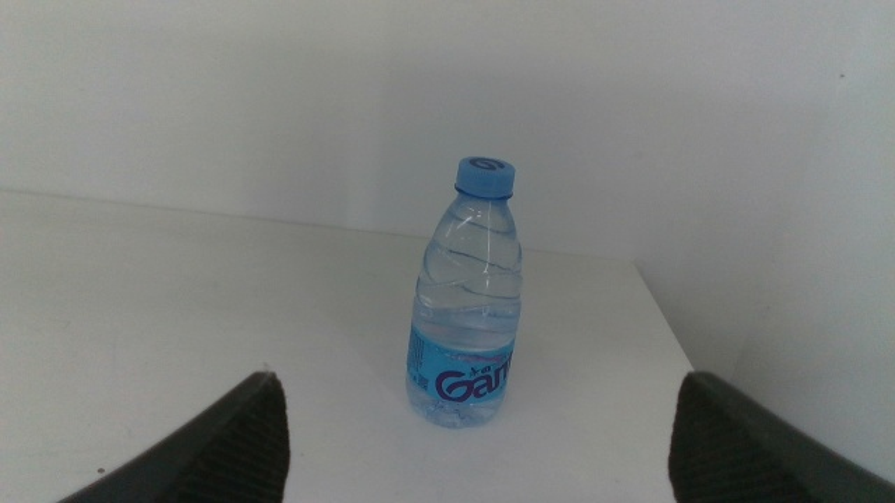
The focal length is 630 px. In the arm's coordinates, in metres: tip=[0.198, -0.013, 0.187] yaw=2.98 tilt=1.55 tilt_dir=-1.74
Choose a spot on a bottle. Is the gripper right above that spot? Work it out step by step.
Bottle: pixel (467, 301)
Spot straight below the gripper: below the picture
Offset right in the picture ≈ 0.015 m
Offset up in the picture ≈ 0.221 m
Picture right, in the arm's axes = (cos(yaw), sin(yaw)) = (cos(2.98), sin(2.98)) = (-0.987, 0.161)
Picture up, in the arm's axes = (-sin(yaw), cos(yaw)) = (-0.161, -0.987)
Move = offset right * picture right + offset up * picture up = 0.015 * (-0.987, 0.161) + 0.221 * (-0.161, -0.987) = (-0.050, -0.216) m
Target = tip + move = (0.198, -0.013) + (-0.050, -0.216) = (0.148, -0.229) m
Length of the move = sqrt((-0.050)^2 + (-0.216)^2) = 0.222 m
Lined up (within 0.02 m)? 0.222 >= 0.02, so no
